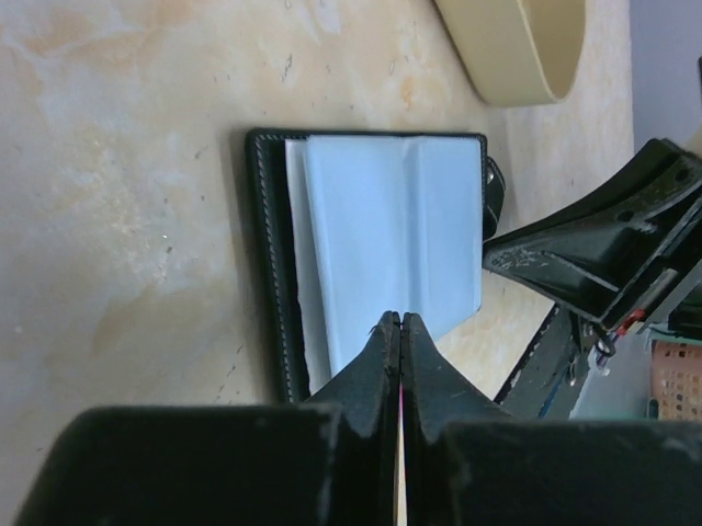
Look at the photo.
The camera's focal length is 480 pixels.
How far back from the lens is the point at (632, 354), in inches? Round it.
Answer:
Around 26in.
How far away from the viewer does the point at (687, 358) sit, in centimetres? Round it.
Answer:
Estimated at 76cm.
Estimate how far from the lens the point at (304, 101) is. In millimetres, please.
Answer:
I'd estimate 173mm.
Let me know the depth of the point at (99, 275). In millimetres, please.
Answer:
I'd estimate 127mm.
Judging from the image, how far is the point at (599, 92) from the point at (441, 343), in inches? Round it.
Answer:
It's about 15in.
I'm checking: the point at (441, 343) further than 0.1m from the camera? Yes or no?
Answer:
yes
